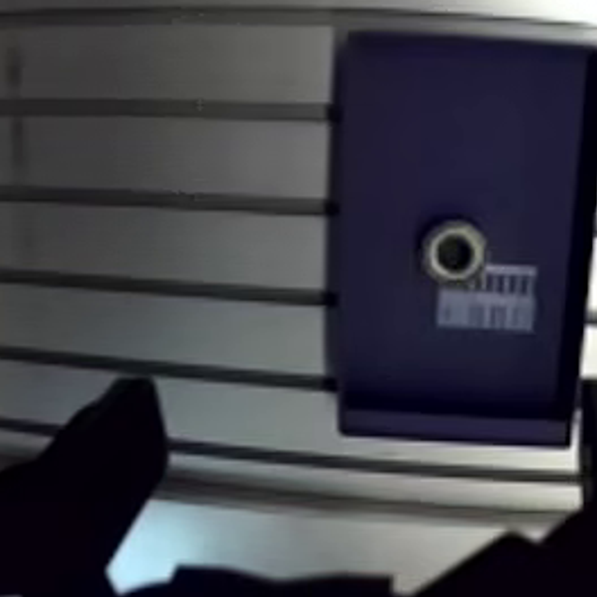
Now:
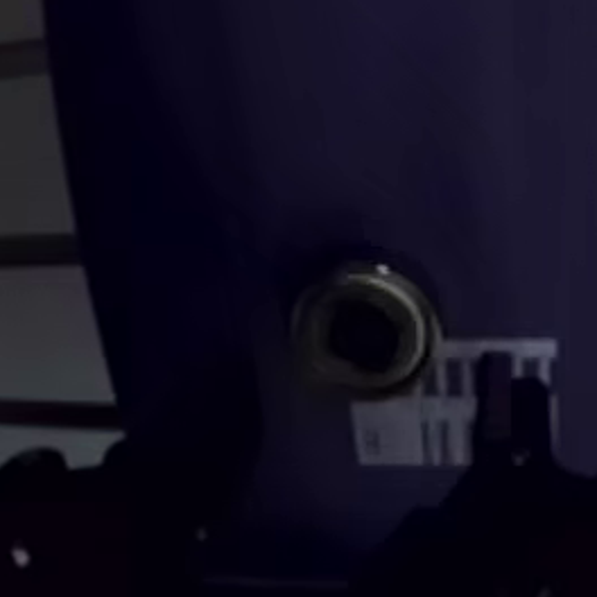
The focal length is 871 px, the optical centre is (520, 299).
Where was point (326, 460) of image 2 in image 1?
[422, 319]
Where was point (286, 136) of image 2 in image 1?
[432, 162]
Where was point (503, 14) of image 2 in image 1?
[531, 121]
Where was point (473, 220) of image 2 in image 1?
[508, 207]
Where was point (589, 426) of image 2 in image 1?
[550, 311]
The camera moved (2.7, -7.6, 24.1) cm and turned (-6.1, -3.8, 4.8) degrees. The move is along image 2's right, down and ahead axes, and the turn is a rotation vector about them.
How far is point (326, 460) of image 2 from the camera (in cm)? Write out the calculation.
In image 1: (422, 319)
Lens distortion: small
With the camera's turn undone = (422, 319) rotated by (6.1, 3.8, -4.8) degrees = (478, 232)
Shift in y = 232 - 460 = -228 px
Pixels from centre = 232 - 299 = -67 px
Depth = (focal length × move down - pixels from centre × move ahead) / shift = (871 × (-7.6) - (-67) × 24.1) / (-228) = (-6619.6 - (-1614.7)) / (-228) = -5004.9 / (-228) = 22.0 cm
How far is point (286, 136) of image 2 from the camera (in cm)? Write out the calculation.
In image 1: (432, 162)
Lens distortion: too large to triangulate
Estimated depth ≈ 18.1 cm
